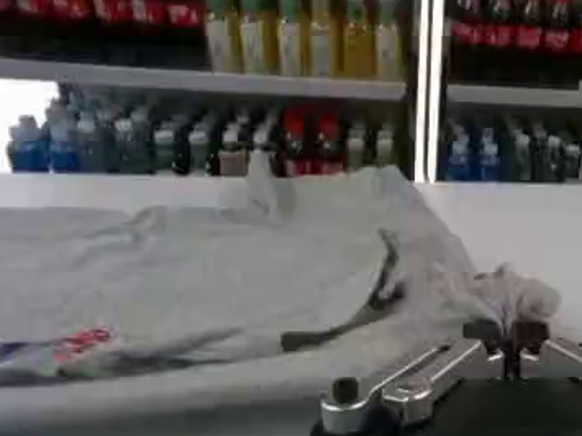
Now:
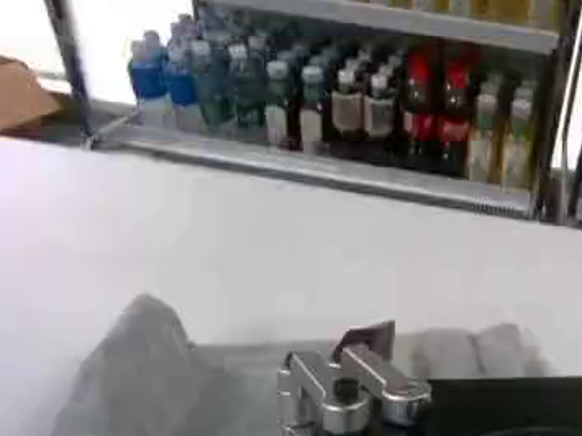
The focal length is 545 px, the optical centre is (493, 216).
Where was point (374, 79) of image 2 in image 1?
[255, 136]
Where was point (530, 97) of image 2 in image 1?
[390, 136]
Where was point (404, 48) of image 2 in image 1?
[277, 109]
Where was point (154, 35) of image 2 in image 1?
[30, 119]
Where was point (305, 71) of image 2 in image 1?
[191, 136]
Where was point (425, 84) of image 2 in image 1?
[300, 136]
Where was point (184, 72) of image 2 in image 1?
[69, 150]
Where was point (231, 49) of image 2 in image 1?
[118, 124]
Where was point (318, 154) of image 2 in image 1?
hidden
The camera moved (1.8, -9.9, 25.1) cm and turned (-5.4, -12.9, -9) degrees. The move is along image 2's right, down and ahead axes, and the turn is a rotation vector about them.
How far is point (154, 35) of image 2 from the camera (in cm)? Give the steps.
Same point in image 1: (30, 119)
Lens distortion: too large to triangulate
Depth ~ 114.7 cm
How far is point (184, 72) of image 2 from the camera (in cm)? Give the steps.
Same point in image 1: (69, 150)
Lens distortion: too large to triangulate
Depth ~ 110.3 cm
